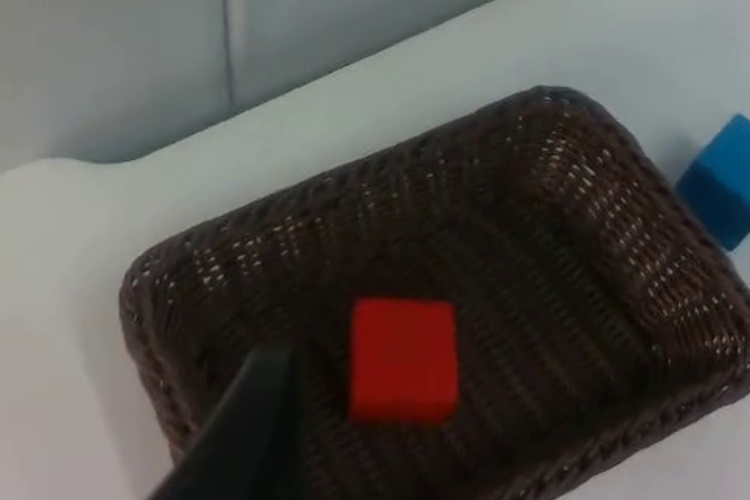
> In the picture, is the small red block at (404, 345) further left or further right than the blue cube at (746, 170)?
Left
> Is the small red block at (404, 345) narrower than 100 mm or not? (yes/no)
Yes
> Up or down in the image: which way must the blue cube at (746, 170) move to reach the small red block at (404, 345)?
Down
